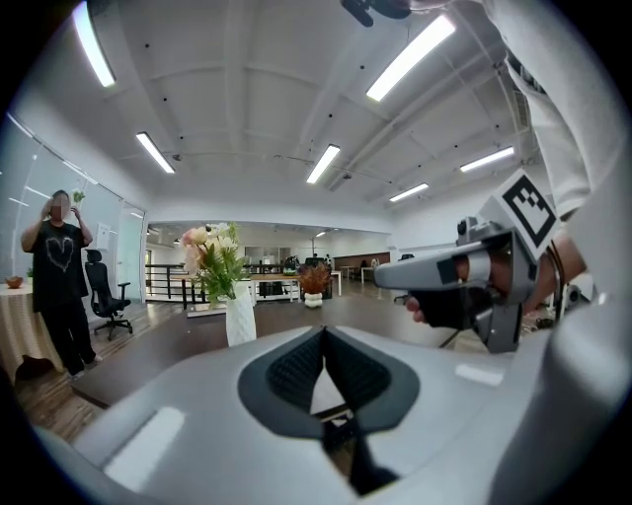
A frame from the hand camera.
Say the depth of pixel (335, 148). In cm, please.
about 200.8 cm
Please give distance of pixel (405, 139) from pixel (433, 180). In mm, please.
about 1894 mm
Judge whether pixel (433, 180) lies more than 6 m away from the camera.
no
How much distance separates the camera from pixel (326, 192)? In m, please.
about 4.489 m
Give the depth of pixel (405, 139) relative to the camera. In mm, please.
about 2372 mm
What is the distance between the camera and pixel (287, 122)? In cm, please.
about 230.3 cm
